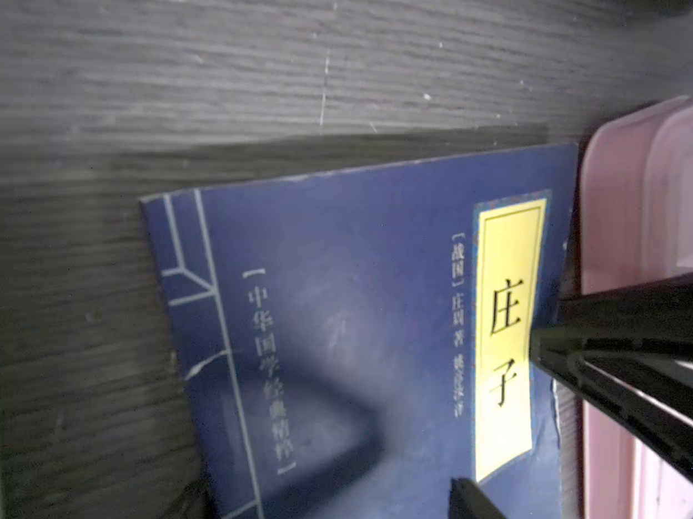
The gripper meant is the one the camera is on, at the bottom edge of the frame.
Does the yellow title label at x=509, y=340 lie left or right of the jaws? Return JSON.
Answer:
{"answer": "right"}
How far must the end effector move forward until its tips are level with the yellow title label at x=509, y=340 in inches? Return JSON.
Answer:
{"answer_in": 1.7}
